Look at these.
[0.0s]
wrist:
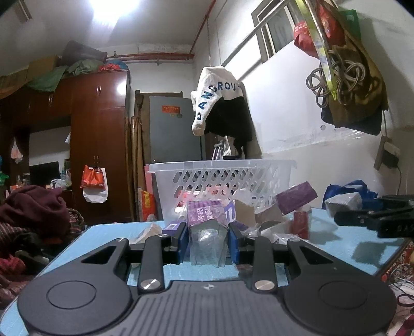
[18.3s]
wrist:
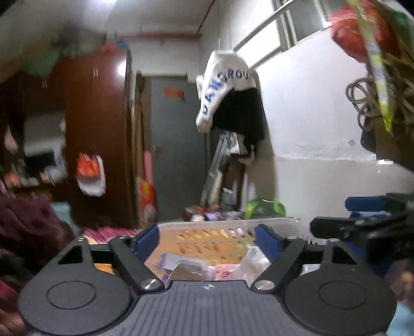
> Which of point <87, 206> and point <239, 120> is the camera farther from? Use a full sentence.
Comparing how far point <87, 206> and point <239, 120> are from the camera, the farther is point <87, 206>.
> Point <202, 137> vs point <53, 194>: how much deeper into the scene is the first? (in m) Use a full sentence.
Point <202, 137> is more remote from the camera than point <53, 194> by 0.78 m.
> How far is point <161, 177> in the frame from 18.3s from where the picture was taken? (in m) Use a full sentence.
Point <161, 177> in the frame from 18.3s appears at a camera distance of 2.56 m.
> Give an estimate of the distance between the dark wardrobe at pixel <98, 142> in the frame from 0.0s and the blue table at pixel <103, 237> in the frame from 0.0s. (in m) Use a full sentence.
Going straight from the dark wardrobe at pixel <98, 142> in the frame from 0.0s to the blue table at pixel <103, 237> in the frame from 0.0s covers 2.24 m.
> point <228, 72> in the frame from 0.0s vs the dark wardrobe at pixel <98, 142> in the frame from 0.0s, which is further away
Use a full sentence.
Checking point <228, 72> in the frame from 0.0s against the dark wardrobe at pixel <98, 142> in the frame from 0.0s, the farther from the camera turns out to be the dark wardrobe at pixel <98, 142> in the frame from 0.0s.
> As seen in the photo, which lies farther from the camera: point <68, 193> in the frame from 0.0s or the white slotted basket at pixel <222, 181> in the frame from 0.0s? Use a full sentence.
Between point <68, 193> in the frame from 0.0s and the white slotted basket at pixel <222, 181> in the frame from 0.0s, the one lying at greater depth is point <68, 193> in the frame from 0.0s.
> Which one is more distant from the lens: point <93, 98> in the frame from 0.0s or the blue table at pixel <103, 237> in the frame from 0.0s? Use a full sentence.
Between point <93, 98> in the frame from 0.0s and the blue table at pixel <103, 237> in the frame from 0.0s, the one lying at greater depth is point <93, 98> in the frame from 0.0s.
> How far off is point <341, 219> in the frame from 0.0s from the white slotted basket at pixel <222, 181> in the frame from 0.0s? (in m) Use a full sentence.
From the white slotted basket at pixel <222, 181> in the frame from 0.0s to point <341, 219> in the frame from 0.0s it is 0.20 m.
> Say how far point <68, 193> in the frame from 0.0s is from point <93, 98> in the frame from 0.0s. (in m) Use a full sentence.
Point <93, 98> in the frame from 0.0s lies at a distance from point <68, 193> in the frame from 0.0s of about 1.30 m.
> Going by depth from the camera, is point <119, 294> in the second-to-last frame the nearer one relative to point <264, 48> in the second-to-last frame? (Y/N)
Y
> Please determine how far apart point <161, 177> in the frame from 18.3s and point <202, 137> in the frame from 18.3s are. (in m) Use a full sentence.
Point <161, 177> in the frame from 18.3s and point <202, 137> in the frame from 18.3s are 0.80 m apart.
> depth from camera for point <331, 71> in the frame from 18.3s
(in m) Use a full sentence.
Measured from the camera, point <331, 71> in the frame from 18.3s is 0.65 m away.
